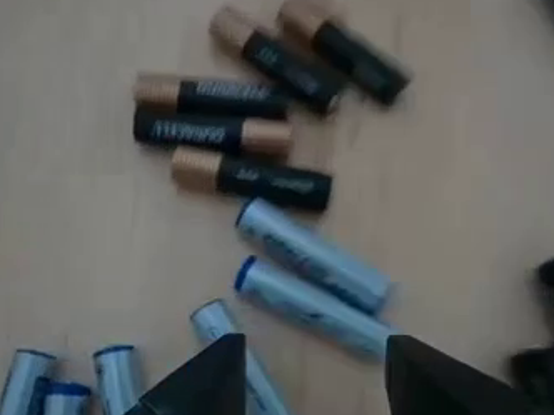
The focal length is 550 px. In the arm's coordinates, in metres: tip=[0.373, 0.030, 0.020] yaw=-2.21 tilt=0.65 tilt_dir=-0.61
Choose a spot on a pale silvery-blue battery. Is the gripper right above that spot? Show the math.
Pale silvery-blue battery: at (266, 285)
Spot straight below the gripper: (305, 372)
Offset right in the picture ≈ -0.011 m
Offset up in the picture ≈ 0.021 m
Picture right, in the arm's axes = (cos(yaw), sin(yaw)) = (cos(-2.21), sin(-2.21)) = (-0.597, -0.803)
Picture up, in the arm's axes = (-sin(yaw), cos(yaw)) = (0.803, -0.597)
Move = offset right * picture right + offset up * picture up = -0.011 * (-0.597, -0.803) + 0.021 * (0.803, -0.597) = (0.023, -0.004) m
New position = tip + move = (0.373, 0.030) + (0.023, -0.004) = (0.396, 0.026) m
Distance to move = sqrt(0.023^2 + (-0.004)^2) = 0.023 m
Lined up (within 0.02 m)? 0.023 >= 0.02, so no
